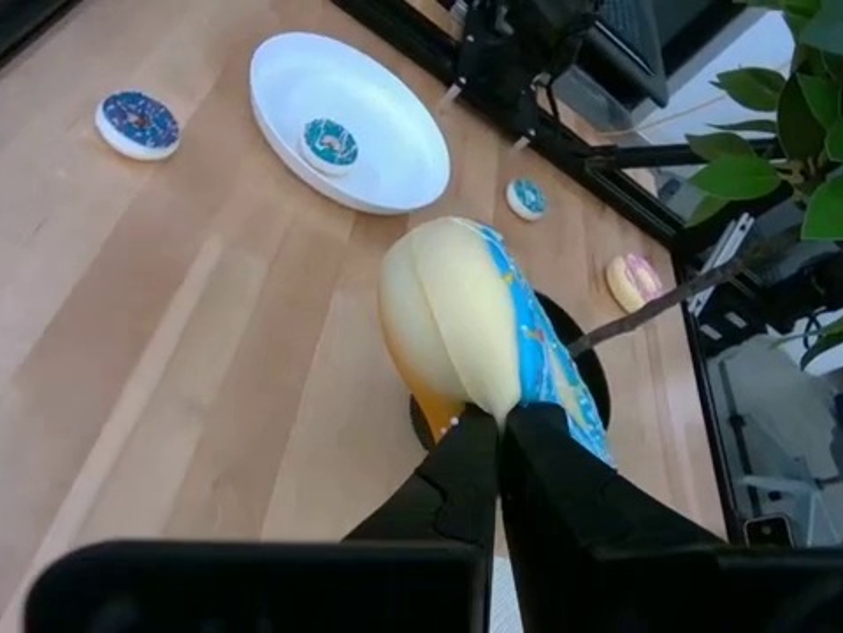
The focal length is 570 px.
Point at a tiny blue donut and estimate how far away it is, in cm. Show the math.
Location: (329, 148)
Endpoints: (303, 133), (355, 159)
Apparent size = √((355 − 303)² + (159 − 133)²) = 58 px
True size ≈ 4.6 cm
Depth = focal length × true size ÷ apparent size = 570 × 4.6 ÷ 58 = 45.2 cm
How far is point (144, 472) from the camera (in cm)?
28.9
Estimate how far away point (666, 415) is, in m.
0.619
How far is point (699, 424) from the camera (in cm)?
65.2
